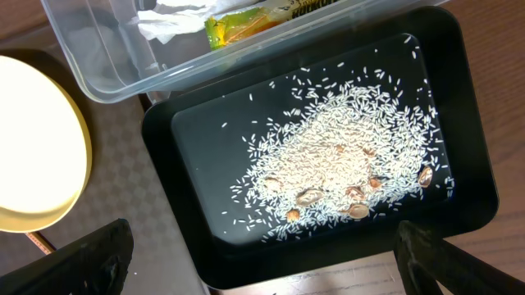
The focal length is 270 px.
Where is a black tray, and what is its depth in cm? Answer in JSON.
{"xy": [235, 262], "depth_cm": 28.6}
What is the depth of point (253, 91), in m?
0.26
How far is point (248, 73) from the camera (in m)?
0.25
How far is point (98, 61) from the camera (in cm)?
18.5
